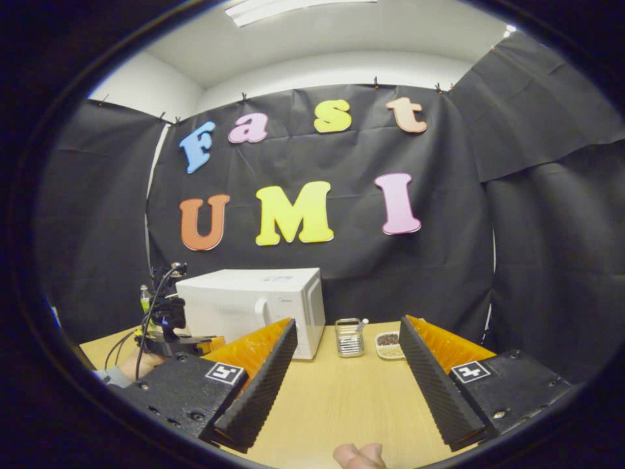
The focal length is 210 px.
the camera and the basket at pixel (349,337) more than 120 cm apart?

no

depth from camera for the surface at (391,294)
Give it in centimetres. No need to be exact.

approx. 81 cm

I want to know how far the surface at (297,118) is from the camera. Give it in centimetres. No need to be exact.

approx. 94 cm

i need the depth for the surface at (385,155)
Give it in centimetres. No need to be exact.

approx. 85 cm

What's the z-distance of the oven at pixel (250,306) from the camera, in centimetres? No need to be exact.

approx. 50 cm

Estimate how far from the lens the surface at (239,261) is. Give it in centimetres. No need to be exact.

approx. 96 cm

